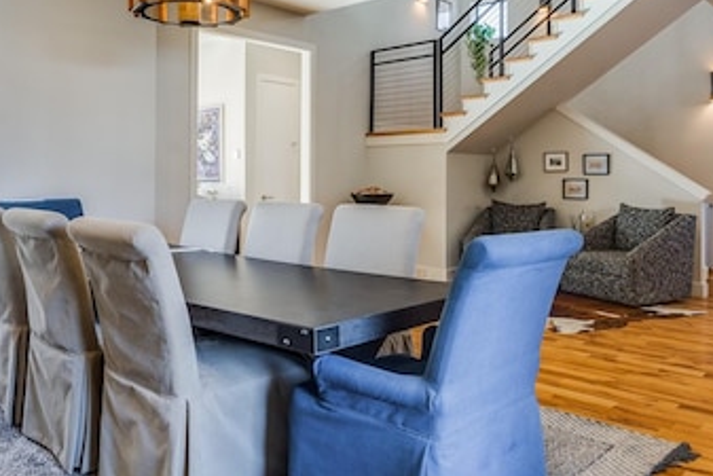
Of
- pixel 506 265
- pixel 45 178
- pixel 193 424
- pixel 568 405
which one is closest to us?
pixel 506 265

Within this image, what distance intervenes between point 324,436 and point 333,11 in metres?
5.76

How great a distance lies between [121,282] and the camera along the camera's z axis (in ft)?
6.43

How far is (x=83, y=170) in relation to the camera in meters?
4.59

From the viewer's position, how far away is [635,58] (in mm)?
7642

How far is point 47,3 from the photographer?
430 centimetres

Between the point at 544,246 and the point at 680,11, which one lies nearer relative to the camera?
the point at 544,246

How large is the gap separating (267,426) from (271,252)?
1.34m

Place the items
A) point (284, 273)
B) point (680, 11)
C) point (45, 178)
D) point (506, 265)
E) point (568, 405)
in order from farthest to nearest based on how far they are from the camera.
point (680, 11)
point (45, 178)
point (568, 405)
point (284, 273)
point (506, 265)

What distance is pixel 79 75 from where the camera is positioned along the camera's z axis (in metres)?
4.52

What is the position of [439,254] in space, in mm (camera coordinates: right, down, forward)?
(884, 168, 7215)

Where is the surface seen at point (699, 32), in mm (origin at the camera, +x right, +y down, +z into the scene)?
(3710, -2258, 7193)

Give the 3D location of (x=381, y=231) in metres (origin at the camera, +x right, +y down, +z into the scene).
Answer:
(0.11, -0.04, 3.11)

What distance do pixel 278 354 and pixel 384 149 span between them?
523 cm

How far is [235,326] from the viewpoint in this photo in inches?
82.5

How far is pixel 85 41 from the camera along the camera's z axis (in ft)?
14.9

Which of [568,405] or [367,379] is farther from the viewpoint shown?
[568,405]

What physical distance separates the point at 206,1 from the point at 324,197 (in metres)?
4.23

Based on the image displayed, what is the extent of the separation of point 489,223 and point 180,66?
4.05 metres

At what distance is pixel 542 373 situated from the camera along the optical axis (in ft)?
12.9

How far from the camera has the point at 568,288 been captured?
6497 mm

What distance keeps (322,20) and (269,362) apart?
516 centimetres
